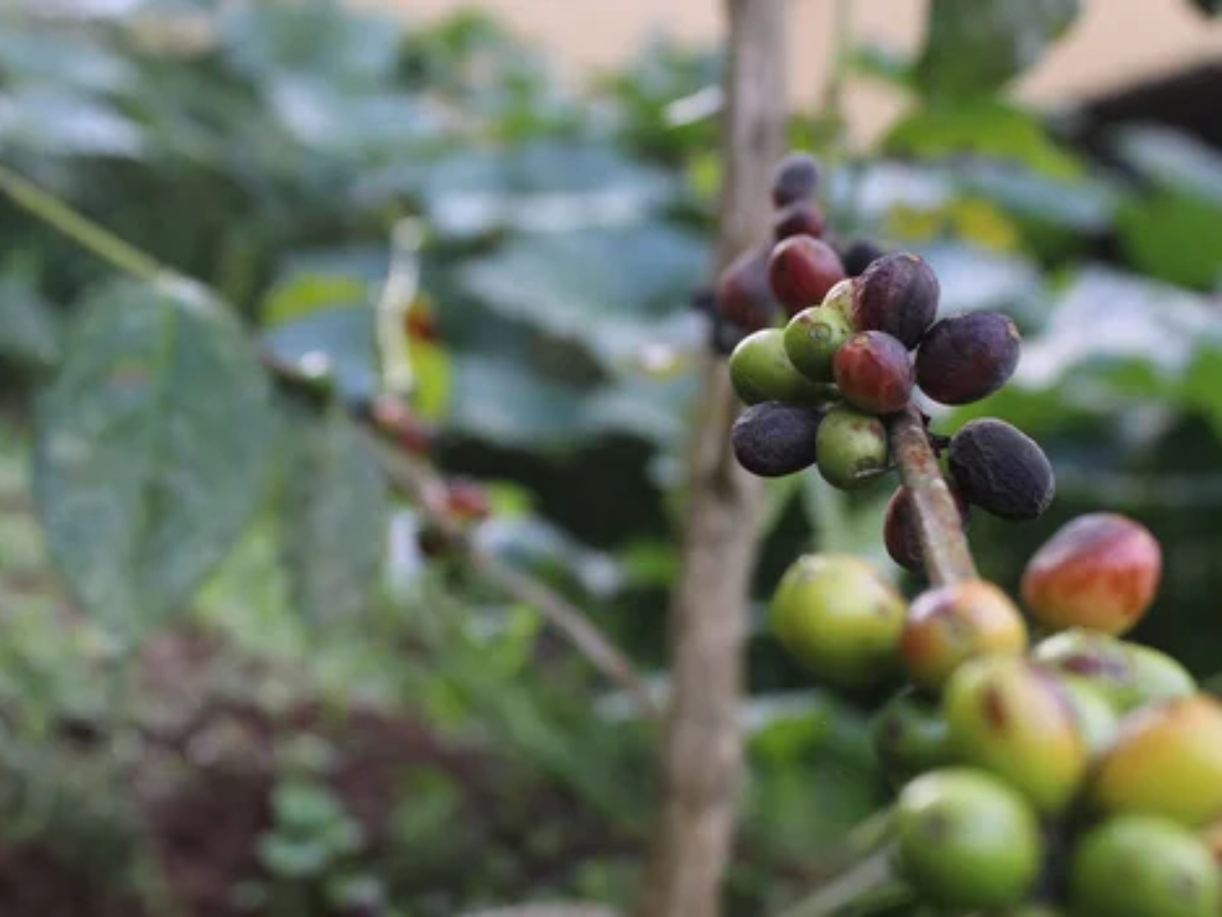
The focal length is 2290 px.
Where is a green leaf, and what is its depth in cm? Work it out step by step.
Pixel: (149, 449)
Edge pixels: (123, 636), (173, 282)
Size in pixels = √((173 - 123)² + (636 - 282)²) = 358 px
Physical size ≈ 7.0 cm
Depth = focal length · physical size / size in pixels = 2290 · 7.0 / 358 = 44.8 cm
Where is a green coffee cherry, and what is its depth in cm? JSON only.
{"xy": [1145, 879], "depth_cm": 20.0}
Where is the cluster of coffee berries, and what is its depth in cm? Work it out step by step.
Pixel: (868, 371)
Edge pixels: (743, 256), (1035, 517)
Size in pixels = √((1035 - 743)² + (517 - 256)²) = 392 px
Physical size ≈ 4.1 cm
Depth = focal length · physical size / size in pixels = 2290 · 4.1 / 392 = 24.0 cm
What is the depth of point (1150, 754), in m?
0.207
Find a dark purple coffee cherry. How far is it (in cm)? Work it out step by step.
Pixel: (967, 358)
Edge pixels: (921, 386), (1014, 326)
Size in pixels = √((1014 - 921)² + (386 - 326)²) = 111 px
Physical size ≈ 1.2 cm
Depth = focal length · physical size / size in pixels = 2290 · 1.2 / 111 = 24.8 cm
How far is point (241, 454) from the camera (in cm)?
45.3
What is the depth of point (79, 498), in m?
0.446
